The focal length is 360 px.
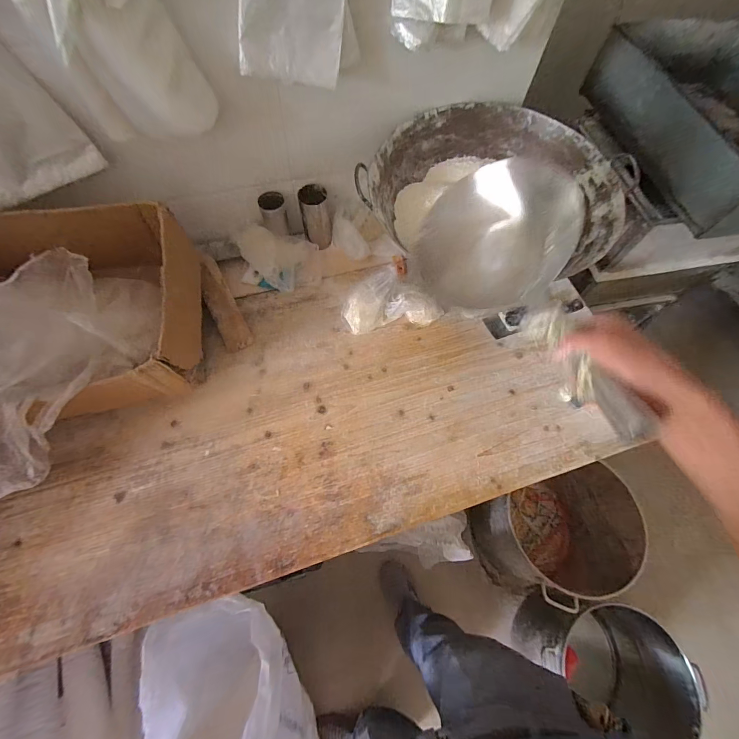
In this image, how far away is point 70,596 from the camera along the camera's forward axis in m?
0.625

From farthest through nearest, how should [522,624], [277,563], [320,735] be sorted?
[522,624], [320,735], [277,563]

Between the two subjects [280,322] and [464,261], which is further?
[280,322]

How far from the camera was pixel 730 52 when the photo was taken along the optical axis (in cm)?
114.5

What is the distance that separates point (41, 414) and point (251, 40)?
0.696 meters

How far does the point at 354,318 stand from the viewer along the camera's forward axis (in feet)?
2.858

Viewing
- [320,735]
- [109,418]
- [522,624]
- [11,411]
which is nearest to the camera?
[11,411]

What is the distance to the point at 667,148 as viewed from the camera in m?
0.979

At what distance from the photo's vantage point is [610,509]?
131.3 cm

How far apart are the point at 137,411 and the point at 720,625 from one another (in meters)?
1.968

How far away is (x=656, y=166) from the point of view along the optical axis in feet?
3.306

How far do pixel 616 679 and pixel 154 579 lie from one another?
4.755 ft

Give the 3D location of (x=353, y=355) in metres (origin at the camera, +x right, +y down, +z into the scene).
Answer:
(-0.039, -0.034, 0.859)

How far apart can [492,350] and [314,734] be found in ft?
3.924

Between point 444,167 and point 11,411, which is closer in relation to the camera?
point 11,411

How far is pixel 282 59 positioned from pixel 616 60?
3.480 ft

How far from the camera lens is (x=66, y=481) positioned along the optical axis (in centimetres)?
69.7

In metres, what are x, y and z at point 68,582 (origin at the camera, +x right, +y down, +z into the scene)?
(-0.532, 0.377, 0.633)

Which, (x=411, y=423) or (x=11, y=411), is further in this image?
(x=411, y=423)

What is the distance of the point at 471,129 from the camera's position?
868mm

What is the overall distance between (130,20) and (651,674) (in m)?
1.983

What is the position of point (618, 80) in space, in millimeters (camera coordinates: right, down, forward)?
(740, -860, 1064)

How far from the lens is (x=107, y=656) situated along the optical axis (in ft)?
2.974
